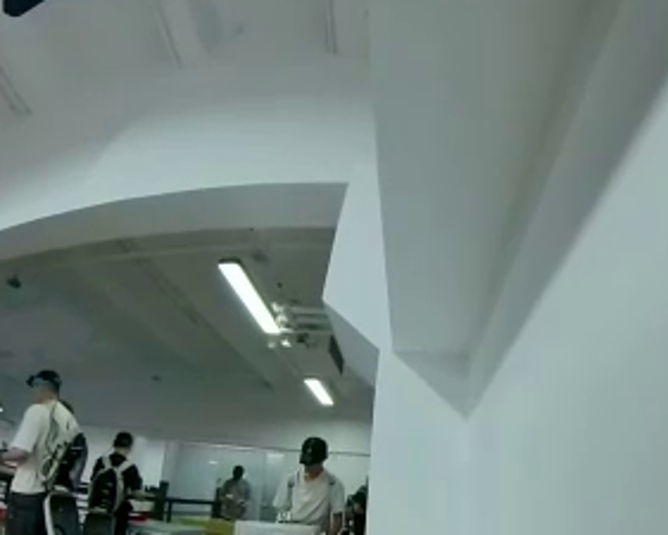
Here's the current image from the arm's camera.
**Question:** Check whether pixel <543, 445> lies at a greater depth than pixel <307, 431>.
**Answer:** no

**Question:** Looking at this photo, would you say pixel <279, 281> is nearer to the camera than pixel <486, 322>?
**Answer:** no

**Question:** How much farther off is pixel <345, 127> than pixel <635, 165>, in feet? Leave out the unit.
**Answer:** 4.4

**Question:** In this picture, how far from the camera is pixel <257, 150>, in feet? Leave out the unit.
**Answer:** 4.9

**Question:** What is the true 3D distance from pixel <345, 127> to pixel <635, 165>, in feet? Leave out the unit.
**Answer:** 4.7

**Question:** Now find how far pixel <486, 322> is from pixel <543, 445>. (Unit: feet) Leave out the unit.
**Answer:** 1.1

